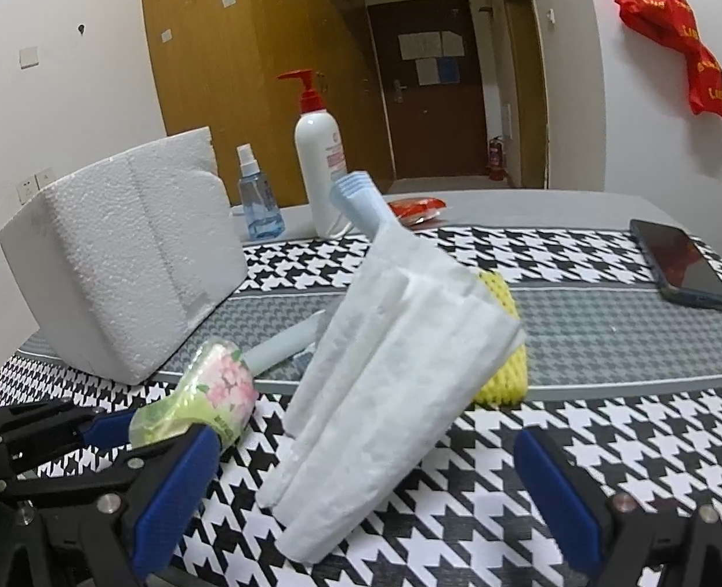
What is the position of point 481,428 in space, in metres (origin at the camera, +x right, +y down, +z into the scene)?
(0.058, 0.064, 0.155)

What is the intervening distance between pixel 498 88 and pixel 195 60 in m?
2.941

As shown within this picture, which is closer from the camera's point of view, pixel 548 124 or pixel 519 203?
pixel 519 203

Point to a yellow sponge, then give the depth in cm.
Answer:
[509, 382], 16.2 cm

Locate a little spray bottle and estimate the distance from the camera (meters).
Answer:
[257, 203], 0.436 meters

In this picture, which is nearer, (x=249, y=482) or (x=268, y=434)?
(x=249, y=482)

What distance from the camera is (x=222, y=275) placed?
1.033 feet

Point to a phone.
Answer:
[681,264]

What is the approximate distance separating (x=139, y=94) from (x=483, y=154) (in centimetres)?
327.0

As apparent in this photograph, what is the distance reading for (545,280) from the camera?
0.258m

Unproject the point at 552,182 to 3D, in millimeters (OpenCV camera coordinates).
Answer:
(1076, -652, 1742)

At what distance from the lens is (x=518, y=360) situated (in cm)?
17.1

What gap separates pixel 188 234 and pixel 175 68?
1563 mm

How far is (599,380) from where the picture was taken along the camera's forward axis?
6.35 inches

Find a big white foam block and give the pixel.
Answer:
(133, 267)

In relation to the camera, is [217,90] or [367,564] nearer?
[367,564]

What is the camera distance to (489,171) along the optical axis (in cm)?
337.0

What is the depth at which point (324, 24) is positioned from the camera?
1809 mm

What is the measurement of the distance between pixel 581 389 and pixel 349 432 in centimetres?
13.0

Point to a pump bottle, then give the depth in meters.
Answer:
(318,162), 0.361 meters

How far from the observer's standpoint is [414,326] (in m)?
0.121

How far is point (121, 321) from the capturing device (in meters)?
0.207
